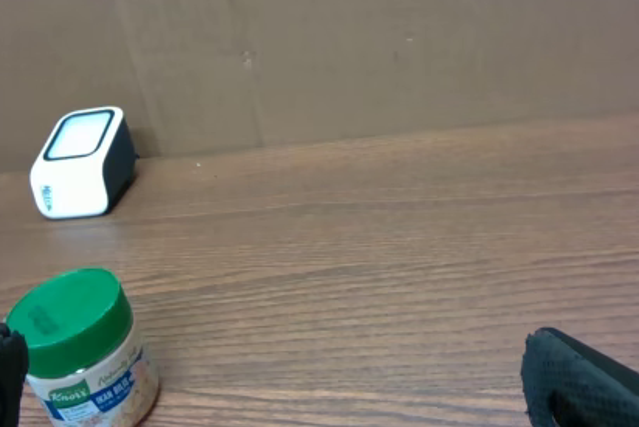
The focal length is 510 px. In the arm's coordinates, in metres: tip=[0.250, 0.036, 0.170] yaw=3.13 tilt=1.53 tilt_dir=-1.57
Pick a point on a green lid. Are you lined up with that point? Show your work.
Green lid: pixel (73, 317)
Where the gripper would land if it went straight down: below the image
Error right in the image: about -0.138 m
Error up in the image: about 0.139 m
Image right, in the arm's axes = (cos(yaw), sin(yaw)) = (cos(3.13), sin(3.13)) = (-1.000, 0.012)
Image up, in the arm's axes = (-sin(yaw), cos(yaw)) = (-0.012, -1.000)
Move = error right * image right + error up * image up = -0.138 * (-1.000, 0.012) + 0.139 * (-0.012, -1.000) = (0.136, -0.141) m
Goal = tip + move = (0.250, 0.036) + (0.136, -0.141) = (0.386, -0.105) m
Distance to move = sqrt(0.136^2 + (-0.141)^2) = 0.196 m
Lined up (within 0.02 m)? 0.196 >= 0.02, so no
